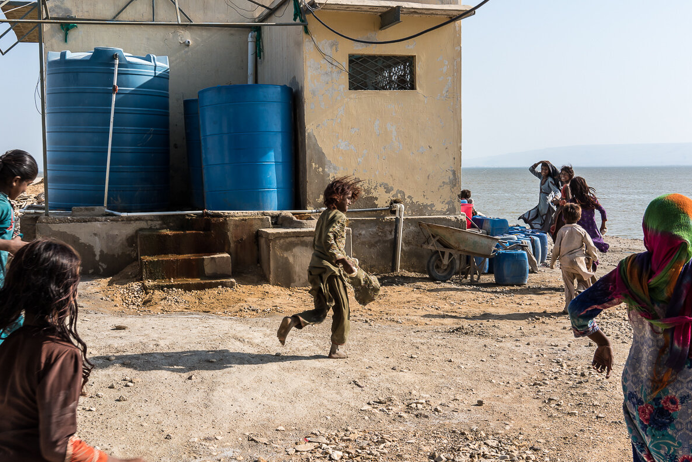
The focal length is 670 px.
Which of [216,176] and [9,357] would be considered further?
[216,176]

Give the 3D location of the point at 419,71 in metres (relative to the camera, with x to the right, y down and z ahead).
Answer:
(1.04, -2.24, 9.33)

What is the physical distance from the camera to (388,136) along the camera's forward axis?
30.4ft

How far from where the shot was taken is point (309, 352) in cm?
569

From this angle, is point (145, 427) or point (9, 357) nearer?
point (9, 357)

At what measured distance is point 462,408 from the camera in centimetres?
450

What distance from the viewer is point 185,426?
13.3 feet

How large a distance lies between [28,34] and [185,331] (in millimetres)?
7262

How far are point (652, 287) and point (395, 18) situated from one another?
22.6 ft

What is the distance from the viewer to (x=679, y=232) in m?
2.41

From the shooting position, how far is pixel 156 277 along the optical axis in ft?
25.7

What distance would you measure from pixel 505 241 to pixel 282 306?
12.0ft

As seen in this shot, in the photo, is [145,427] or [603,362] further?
[145,427]

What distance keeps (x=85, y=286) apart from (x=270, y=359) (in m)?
3.49

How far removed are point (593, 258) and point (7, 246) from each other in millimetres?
6262

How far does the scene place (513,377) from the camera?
519 cm

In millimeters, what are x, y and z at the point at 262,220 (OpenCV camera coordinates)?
(-1053, -135, 8460)

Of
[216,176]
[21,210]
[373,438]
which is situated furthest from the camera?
[21,210]

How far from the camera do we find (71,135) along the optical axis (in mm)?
8818

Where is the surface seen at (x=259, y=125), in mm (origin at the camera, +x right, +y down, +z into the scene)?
(-1121, -1364, 8599)

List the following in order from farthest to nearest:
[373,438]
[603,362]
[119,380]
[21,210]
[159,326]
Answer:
1. [21,210]
2. [159,326]
3. [119,380]
4. [373,438]
5. [603,362]

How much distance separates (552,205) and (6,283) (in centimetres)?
932

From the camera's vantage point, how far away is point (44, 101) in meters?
8.09
